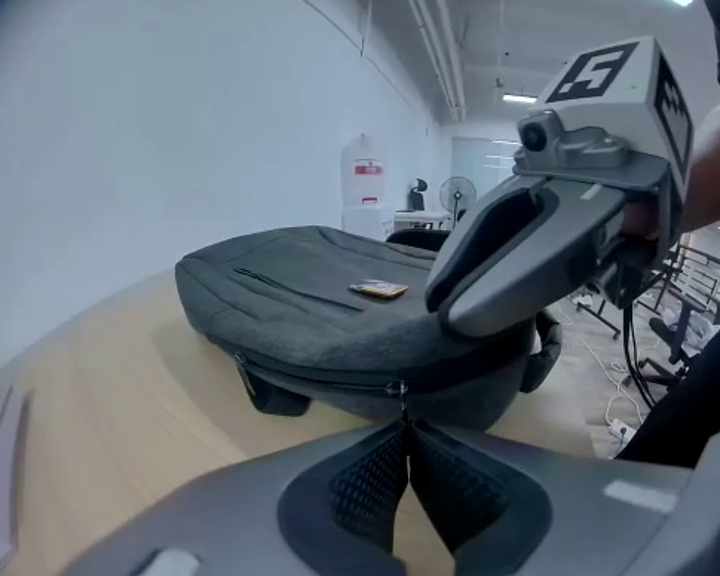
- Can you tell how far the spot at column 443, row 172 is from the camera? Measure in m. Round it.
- 3.95 meters
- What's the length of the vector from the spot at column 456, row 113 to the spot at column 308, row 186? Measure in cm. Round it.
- 368 centimeters
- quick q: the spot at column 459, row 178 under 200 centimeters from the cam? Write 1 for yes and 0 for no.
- 0
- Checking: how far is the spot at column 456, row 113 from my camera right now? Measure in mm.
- 3181 millimeters
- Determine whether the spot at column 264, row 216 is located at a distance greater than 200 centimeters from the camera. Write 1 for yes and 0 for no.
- 0
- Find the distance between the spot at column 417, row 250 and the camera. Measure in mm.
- 402 millimeters
